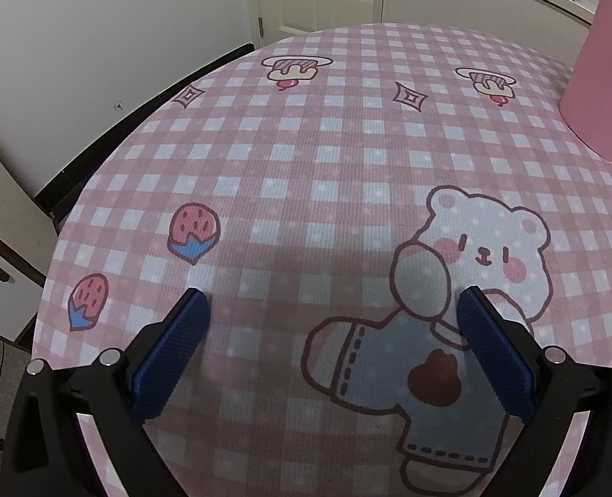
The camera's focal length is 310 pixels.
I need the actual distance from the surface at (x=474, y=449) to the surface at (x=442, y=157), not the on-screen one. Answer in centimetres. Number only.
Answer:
13.9
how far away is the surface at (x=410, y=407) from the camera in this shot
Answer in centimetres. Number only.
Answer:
9.4
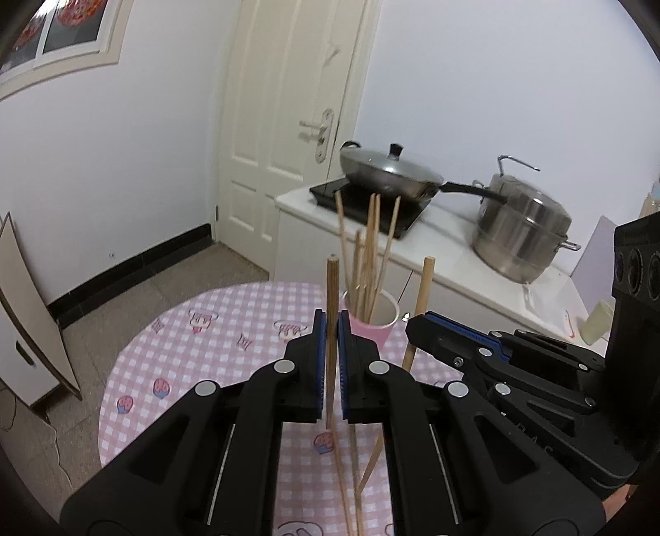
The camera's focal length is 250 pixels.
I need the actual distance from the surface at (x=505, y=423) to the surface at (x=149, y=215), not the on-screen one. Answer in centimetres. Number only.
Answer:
169.8
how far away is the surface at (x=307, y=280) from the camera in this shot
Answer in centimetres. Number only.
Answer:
70.8
